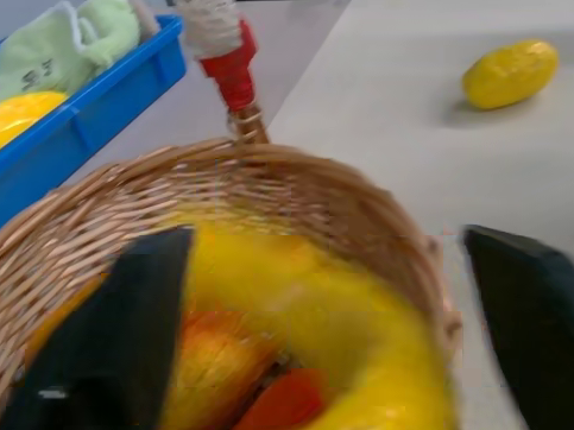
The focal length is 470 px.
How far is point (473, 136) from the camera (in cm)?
36.4
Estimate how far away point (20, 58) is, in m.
0.506
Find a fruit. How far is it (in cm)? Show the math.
Pixel: (511, 73)
Opposite edges: (464, 92), (556, 56)
Apparent size = √((556 - 464)² + (92 - 56)²) = 99 px
Actual size ≈ 7.4 cm
Depth = focal length × actual size / apparent size = 470 × 7.4 / 99 = 35.1 cm
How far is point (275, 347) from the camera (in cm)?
20.9
